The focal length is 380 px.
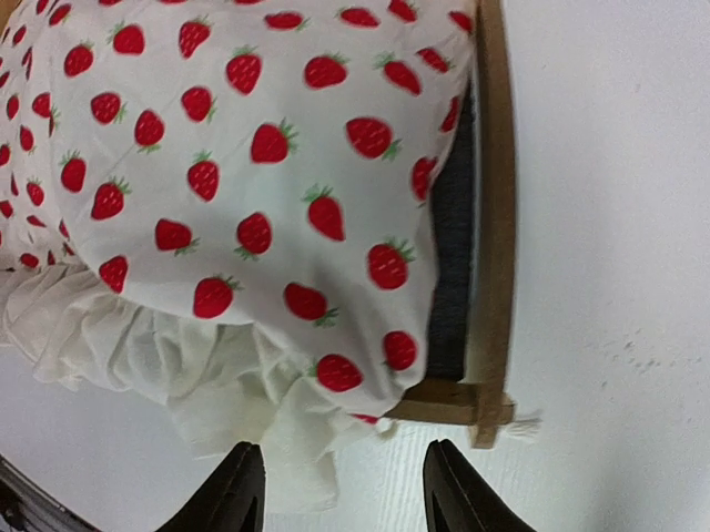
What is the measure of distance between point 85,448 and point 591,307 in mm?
499

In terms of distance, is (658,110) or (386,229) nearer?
(386,229)

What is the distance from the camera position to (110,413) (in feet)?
1.028

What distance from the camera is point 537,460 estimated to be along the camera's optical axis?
0.735 ft

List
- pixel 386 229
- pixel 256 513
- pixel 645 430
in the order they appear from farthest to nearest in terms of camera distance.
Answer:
1. pixel 645 430
2. pixel 386 229
3. pixel 256 513

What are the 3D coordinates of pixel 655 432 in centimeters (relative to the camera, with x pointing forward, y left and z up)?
(20.2, -23.1, -12.4)

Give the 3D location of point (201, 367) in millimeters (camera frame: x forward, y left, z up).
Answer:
(161, 66, -46)

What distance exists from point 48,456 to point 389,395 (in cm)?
48.5

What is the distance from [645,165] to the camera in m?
0.219

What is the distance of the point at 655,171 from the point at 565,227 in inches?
3.74

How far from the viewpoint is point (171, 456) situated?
293mm

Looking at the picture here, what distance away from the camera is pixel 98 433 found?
31.7cm

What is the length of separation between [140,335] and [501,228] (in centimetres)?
17.5

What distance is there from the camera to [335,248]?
0.500 feet

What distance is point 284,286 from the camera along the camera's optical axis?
14.9 cm

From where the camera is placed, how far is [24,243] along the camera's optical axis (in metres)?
0.213

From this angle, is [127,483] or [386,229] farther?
[127,483]
